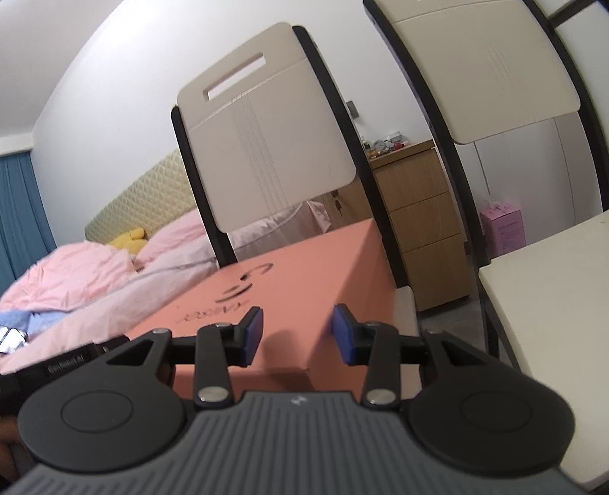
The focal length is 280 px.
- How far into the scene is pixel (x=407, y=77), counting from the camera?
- 37.0 centimetres
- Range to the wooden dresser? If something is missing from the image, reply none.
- 85.1 centimetres
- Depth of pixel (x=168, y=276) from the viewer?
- 49.5 centimetres
